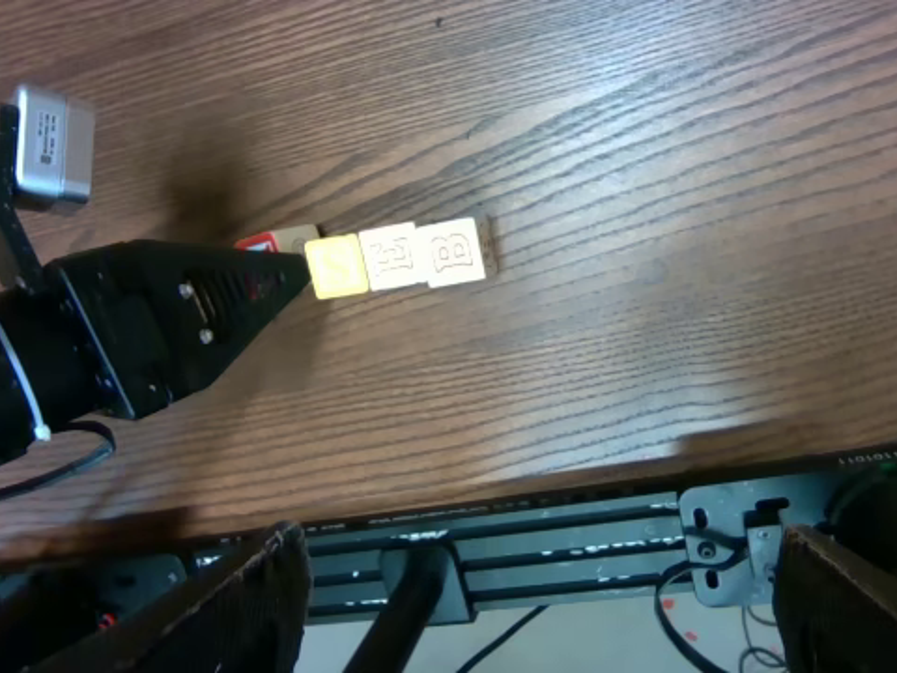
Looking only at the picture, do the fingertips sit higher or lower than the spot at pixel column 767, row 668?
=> Higher.
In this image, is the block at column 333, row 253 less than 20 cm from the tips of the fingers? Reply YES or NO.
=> NO.
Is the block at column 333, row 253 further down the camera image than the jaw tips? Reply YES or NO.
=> NO.
